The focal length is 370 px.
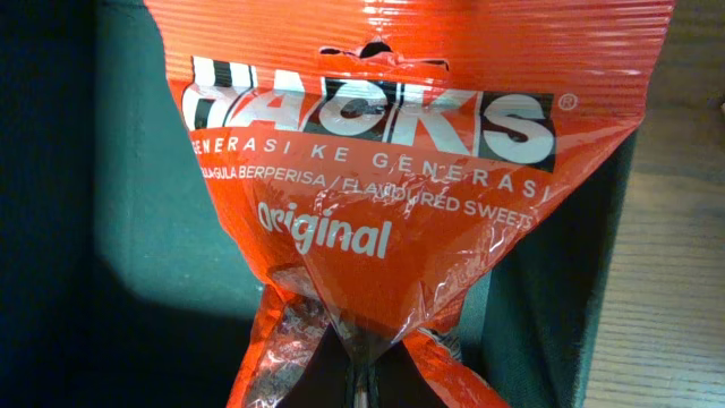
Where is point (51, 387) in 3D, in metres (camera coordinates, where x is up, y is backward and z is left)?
(-0.081, -0.159, 0.134)

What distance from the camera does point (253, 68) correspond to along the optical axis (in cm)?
9.0

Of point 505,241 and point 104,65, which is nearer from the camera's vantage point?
point 505,241

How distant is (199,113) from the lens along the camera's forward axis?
9.1 cm

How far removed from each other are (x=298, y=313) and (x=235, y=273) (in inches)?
3.72

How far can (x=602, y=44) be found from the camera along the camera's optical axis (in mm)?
75

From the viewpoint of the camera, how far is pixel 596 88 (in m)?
0.078

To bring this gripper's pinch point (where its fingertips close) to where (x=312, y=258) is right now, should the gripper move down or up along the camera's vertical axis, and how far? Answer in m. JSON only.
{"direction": "up", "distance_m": 0.023}

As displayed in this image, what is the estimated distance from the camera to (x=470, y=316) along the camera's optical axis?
0.565 ft

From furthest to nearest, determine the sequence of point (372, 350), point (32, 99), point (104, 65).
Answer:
1. point (104, 65)
2. point (32, 99)
3. point (372, 350)

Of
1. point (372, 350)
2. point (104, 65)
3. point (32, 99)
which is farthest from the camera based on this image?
point (104, 65)

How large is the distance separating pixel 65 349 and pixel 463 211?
0.622 ft

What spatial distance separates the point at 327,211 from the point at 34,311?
0.476 feet

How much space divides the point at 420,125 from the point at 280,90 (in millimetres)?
36

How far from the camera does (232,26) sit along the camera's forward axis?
0.086 m

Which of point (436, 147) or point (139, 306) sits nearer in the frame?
point (436, 147)

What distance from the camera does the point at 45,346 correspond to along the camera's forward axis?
154 mm

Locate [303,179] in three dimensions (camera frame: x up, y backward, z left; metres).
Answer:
(0.005, -0.083, 0.013)

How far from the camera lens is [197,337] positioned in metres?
0.180

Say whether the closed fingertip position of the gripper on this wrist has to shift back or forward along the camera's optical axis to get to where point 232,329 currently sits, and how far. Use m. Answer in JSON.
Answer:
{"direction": "forward", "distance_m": 0.084}

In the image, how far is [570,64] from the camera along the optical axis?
7.7 cm

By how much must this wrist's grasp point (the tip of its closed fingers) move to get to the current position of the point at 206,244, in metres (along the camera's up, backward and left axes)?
(0.015, -0.078, 0.072)

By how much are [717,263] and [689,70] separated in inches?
3.56

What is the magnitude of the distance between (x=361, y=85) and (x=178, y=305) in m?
0.149

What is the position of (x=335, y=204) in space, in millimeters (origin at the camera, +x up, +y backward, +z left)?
(-1, -81, 5)

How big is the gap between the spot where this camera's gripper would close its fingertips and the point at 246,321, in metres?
0.102

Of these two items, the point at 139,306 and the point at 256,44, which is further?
the point at 139,306
